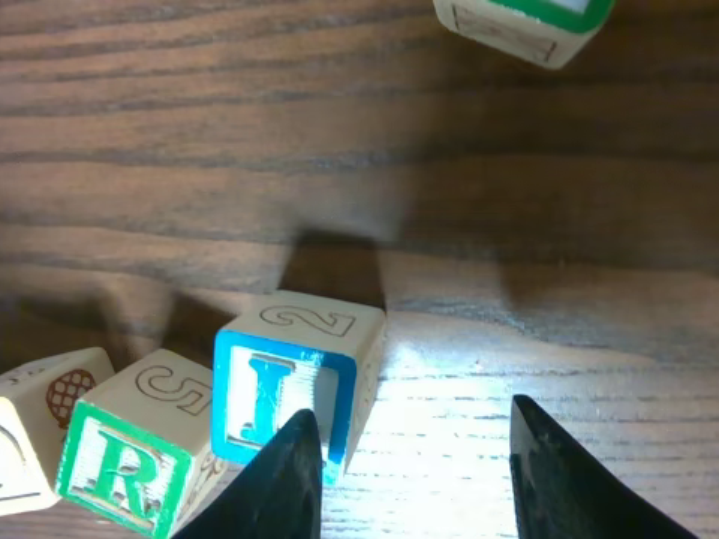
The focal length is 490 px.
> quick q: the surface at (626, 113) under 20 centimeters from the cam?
Yes.
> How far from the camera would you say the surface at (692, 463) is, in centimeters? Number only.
11.3
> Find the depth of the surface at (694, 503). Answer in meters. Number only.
0.115
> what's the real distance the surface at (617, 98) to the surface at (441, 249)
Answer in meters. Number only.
0.051
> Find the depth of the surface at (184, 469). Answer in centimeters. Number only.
11.0
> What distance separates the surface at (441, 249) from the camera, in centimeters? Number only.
11.6
